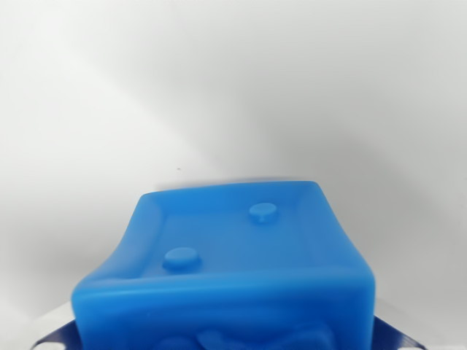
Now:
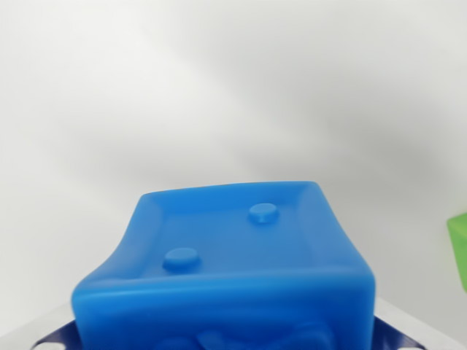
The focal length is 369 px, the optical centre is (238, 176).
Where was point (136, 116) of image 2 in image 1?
[137, 147]
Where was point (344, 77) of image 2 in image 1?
out of view
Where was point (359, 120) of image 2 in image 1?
out of view
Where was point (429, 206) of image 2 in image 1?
out of view
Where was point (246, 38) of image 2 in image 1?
[356, 36]
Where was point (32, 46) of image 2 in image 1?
out of view
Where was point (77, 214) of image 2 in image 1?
[14, 294]
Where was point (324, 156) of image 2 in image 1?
[446, 253]
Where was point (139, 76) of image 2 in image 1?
[150, 79]
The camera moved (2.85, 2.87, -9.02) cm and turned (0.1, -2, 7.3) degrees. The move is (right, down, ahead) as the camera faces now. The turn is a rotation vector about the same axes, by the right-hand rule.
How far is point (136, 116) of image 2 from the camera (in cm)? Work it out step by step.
In image 1: (137, 147)
Lens distortion: small
Corrected for the turn = (137, 147) rotated by (-0.1, 2, -7.3) degrees = (148, 160)
Shift in y = 160 - 116 = 44 px
Pixels from centre = 160 - 176 = -16 px
Depth = (focal length * move down - pixels from centre * move ahead) / shift = (369 * 2.87 - (-16) * (-9.02)) / 44 = (1059.03 - 144.32) / 44 = 914.71 / 44 = 20.8 cm
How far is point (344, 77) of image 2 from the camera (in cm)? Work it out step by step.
In image 1: out of view, so can't triangulate
Depth ~ 20.3 cm
